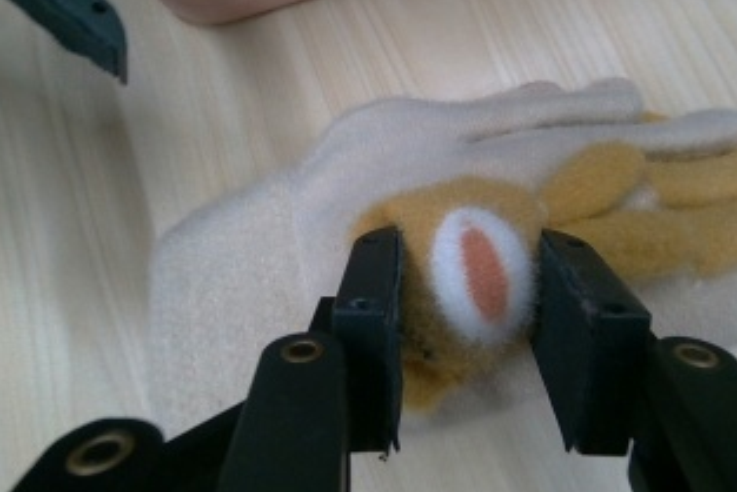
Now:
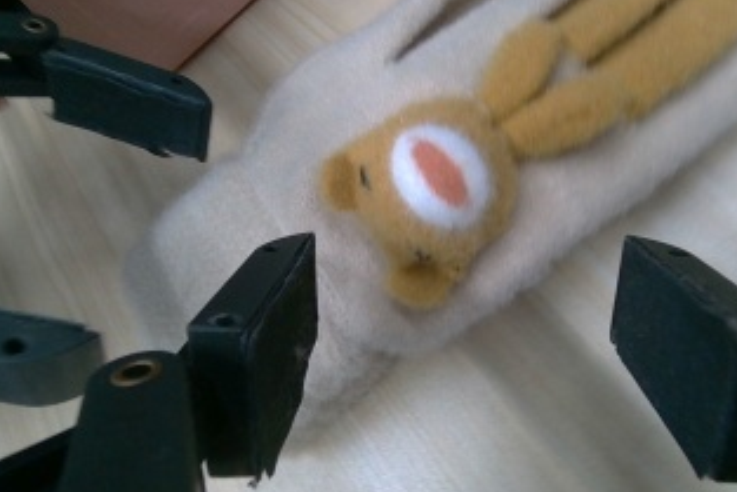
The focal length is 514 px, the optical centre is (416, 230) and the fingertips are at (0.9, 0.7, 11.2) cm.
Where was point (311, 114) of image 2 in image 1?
[368, 156]
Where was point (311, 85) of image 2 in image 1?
[378, 127]
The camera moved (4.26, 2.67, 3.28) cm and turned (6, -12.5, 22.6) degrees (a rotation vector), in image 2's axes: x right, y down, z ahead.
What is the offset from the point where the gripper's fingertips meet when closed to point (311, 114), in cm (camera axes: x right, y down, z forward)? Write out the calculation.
In image 1: (368, 156)
Lens distortion: small
With the camera's turn undone = (368, 156) rotated by (-6, 12.5, -22.6) degrees = (464, 211)
Shift in x = 464 − 311 = 153 px
Pixels from centre = 464 − 416 = 48 px
Depth = (focal length × move right − pixels from centre × move ahead) ÷ shift = (514 × 4.26 − 48 × 3.28) ÷ 153 = (2189.64 − 157.44) ÷ 153 = 2032.2 ÷ 153 = 13.3 cm
Right of the camera = (x − centre x) × depth ÷ focal length = (311 − 416) × 13.3 ÷ 514 = -2.7 cm
Down from the camera = (y − centre y) × depth ÷ focal length = (114 − 230) × 13.3 ÷ 514 = -3.0 cm
Offset = (right, down, depth) − fingertips = (-2.7, -3.0, 13.3) − (0.9, 0.7, 11.2) = (-3.6, -3.7, 2.1) cm
Between the fingers? no
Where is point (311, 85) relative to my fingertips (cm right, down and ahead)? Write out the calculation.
In image 1: (378, 127)
Lens distortion: small
With the camera's turn undone = (378, 127) rotated by (-6, 12.5, -22.6) degrees = (462, 181)
Shift in x = 462 − 311 = 151 px
Pixels from centre = 462 − 416 = 46 px
Depth = (focal length × move right − pixels from centre × move ahead) ÷ shift = (514 × 4.26 − 46 × 3.28) ÷ 151 = (2189.64 − 150.88) ÷ 151 = 2038.76 ÷ 151 = 13.5 cm
Right of the camera = (x − centre x) × depth ÷ focal length = (311 − 416) × 13.5 ÷ 514 = -2.8 cm
Down from the camera = (y − centre y) × depth ÷ focal length = (85 − 230) × 13.5 ÷ 514 = -3.8 cm
Offset = (right, down, depth) − fingertips = (-2.8, -3.8, 13.5) − (0.9, 0.7, 11.2) = (-3.7, -4.5, 2.3) cm
Between the fingers? no
